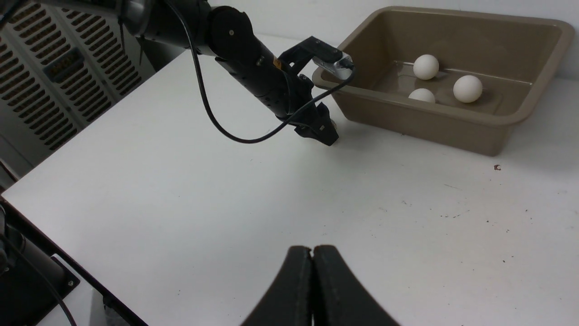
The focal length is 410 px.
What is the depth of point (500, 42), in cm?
61.1
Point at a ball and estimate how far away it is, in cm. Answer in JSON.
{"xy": [425, 67], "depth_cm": 65.7}
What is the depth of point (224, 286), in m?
0.518
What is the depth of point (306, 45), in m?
0.549
